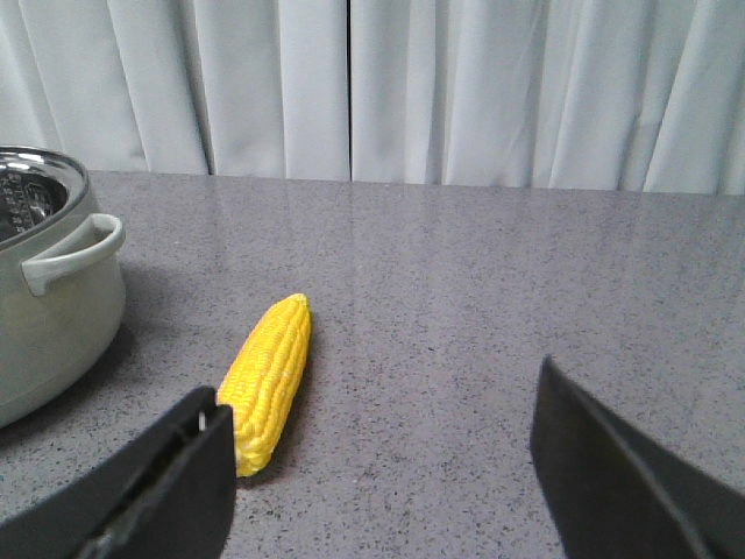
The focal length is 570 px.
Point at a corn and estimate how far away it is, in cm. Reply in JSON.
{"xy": [260, 384], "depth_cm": 36.2}
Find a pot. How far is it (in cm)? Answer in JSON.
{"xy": [61, 276], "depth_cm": 35.0}
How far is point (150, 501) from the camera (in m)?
0.080
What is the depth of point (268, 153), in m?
0.790
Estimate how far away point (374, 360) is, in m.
0.458
